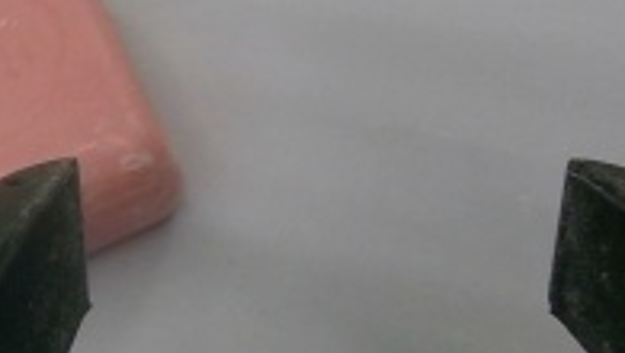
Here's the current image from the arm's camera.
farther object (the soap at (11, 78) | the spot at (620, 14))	The spot at (620, 14)
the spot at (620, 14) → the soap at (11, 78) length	14.2 cm
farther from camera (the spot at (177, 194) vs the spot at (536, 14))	The spot at (536, 14)
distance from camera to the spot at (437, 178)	15.5 cm
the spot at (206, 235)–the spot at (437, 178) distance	5.2 cm
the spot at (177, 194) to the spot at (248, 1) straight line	6.2 cm
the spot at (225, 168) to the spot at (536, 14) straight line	8.6 cm
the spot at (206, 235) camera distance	14.9 cm
